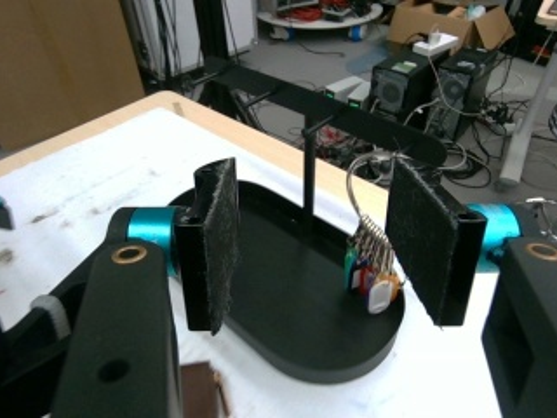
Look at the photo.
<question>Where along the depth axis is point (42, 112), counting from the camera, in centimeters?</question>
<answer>Roughly 179 centimeters.</answer>
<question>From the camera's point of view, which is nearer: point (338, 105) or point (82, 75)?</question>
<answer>Point (338, 105).</answer>
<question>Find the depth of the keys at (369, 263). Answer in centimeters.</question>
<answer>Roughly 33 centimeters.</answer>
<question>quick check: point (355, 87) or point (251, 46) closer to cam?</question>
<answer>Point (355, 87).</answer>
